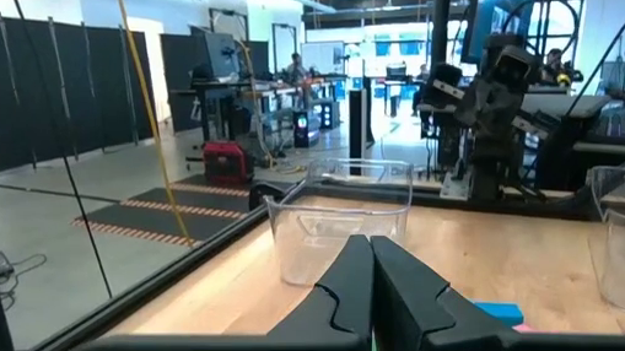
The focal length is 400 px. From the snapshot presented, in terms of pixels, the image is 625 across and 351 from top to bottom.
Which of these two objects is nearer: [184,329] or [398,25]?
[184,329]

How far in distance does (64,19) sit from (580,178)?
18.463ft

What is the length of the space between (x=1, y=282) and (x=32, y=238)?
64.1 centimetres

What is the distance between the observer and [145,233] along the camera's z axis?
2779mm

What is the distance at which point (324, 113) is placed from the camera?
4.93m

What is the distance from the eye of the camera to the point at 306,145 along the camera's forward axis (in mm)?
4844

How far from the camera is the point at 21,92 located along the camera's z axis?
14.356 feet

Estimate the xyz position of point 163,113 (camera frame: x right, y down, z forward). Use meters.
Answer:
(-1.838, -0.766, 5.047)

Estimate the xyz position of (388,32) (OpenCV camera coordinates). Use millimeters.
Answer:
(894, -1666, 4672)

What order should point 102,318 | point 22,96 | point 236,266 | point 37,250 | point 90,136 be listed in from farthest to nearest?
point 90,136 → point 22,96 → point 37,250 → point 236,266 → point 102,318

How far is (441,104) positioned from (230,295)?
0.40m

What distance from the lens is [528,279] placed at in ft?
1.55

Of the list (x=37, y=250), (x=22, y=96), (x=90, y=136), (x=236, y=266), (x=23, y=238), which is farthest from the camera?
(x=90, y=136)

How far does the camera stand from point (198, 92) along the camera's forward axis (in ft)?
13.88

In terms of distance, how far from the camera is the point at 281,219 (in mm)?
474

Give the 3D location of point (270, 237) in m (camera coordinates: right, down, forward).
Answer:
(-0.064, 0.097, 0.622)

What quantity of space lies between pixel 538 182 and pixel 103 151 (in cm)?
538.1

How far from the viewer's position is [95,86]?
5.07m

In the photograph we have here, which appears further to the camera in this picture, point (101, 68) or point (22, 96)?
point (101, 68)

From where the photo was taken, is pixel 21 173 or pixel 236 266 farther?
pixel 21 173

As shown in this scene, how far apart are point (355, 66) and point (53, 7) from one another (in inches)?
141.00

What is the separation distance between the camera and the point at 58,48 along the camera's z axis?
4691 millimetres

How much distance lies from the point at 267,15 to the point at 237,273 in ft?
16.77
